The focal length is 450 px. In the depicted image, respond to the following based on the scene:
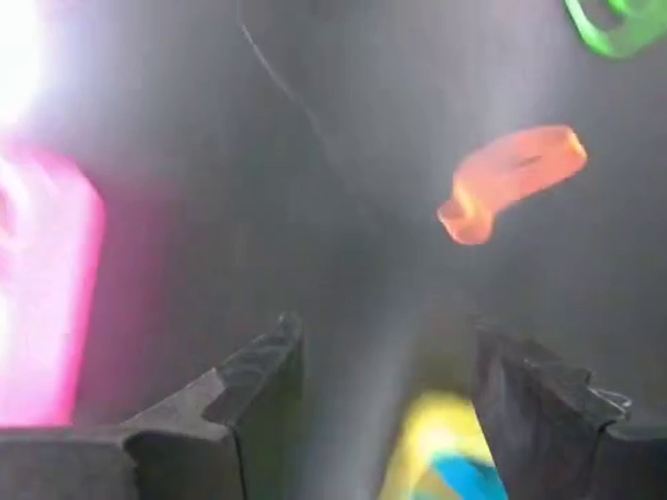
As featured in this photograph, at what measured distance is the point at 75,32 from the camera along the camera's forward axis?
0.27 m

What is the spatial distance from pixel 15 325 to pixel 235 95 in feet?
0.57

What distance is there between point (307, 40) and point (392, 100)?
0.06m

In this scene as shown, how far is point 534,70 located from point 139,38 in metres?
0.22

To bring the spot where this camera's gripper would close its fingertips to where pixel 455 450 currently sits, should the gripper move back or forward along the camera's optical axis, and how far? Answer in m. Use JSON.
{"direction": "forward", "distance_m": 0.089}

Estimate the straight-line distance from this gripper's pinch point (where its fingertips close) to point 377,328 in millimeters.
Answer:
151

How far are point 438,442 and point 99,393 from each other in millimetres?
224

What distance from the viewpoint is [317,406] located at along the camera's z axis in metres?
0.27

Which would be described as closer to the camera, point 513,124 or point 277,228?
point 513,124

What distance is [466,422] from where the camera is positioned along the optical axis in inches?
8.71

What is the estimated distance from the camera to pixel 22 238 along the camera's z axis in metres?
0.23

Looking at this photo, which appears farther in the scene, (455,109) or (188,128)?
(188,128)

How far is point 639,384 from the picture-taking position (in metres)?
0.23

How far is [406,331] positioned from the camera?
0.836 feet

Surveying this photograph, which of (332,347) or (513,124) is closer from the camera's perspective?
(513,124)

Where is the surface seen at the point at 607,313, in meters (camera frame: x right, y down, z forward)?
(0.146, 0.034, 0.233)

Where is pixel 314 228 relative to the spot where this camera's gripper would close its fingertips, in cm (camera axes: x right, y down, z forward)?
(-2.4, -3.2, 14.9)

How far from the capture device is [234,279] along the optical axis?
271 millimetres

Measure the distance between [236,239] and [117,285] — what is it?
0.282ft

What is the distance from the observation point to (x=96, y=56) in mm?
271

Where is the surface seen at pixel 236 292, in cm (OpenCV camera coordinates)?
(-5.8, 2.6, 27.1)

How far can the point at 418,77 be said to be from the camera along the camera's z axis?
23.9cm

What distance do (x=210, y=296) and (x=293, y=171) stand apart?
91 mm

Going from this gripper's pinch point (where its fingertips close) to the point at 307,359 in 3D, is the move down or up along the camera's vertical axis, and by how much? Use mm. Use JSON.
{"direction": "down", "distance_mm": 45}

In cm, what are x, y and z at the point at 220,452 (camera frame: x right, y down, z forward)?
(-1.4, 2.5, 5.5)
